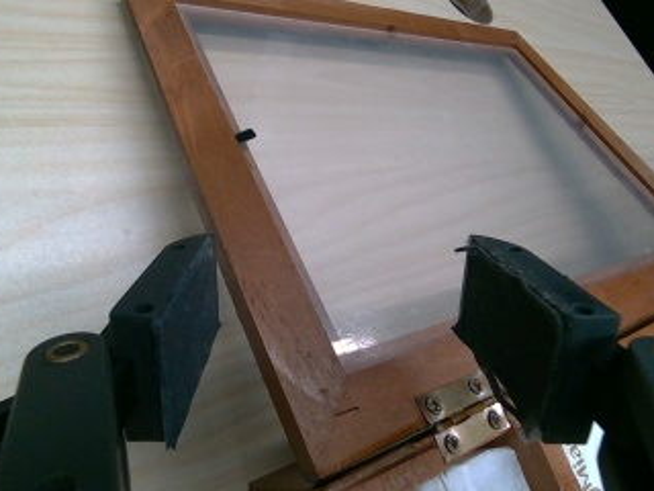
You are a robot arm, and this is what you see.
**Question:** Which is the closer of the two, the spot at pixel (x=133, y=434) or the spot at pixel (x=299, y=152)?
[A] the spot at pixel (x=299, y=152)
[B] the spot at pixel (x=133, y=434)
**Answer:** [B] the spot at pixel (x=133, y=434)

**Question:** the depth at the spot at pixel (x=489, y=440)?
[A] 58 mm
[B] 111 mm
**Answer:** [B] 111 mm

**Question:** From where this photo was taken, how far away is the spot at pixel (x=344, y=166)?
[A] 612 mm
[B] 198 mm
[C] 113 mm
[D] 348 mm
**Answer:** [B] 198 mm

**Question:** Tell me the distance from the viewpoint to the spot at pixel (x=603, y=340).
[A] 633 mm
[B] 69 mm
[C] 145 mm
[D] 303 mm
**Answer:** [B] 69 mm

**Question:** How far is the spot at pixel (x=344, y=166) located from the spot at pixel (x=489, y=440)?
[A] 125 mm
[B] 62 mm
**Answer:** [A] 125 mm

